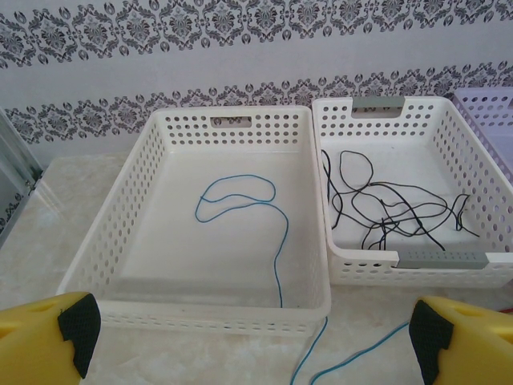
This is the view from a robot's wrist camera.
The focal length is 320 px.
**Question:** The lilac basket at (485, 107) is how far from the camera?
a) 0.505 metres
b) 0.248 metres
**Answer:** a

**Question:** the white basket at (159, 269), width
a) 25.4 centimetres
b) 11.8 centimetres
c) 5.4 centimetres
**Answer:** a

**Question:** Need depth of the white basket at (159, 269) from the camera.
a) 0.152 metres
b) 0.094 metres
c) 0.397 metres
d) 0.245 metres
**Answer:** c

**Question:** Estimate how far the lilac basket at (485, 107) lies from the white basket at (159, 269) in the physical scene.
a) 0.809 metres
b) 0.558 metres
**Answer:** b

